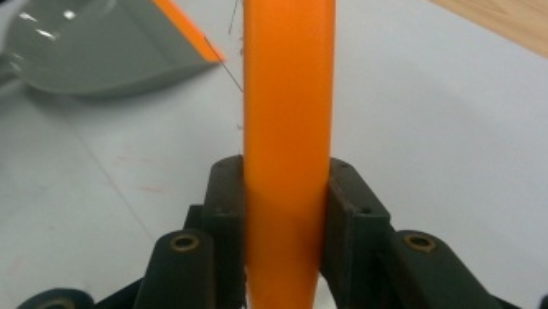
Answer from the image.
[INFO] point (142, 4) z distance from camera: 0.34 m
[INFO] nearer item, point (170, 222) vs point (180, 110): point (170, 222)
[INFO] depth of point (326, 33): 0.09 m
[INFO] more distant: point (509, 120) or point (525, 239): point (509, 120)
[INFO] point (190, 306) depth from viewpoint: 0.05 m
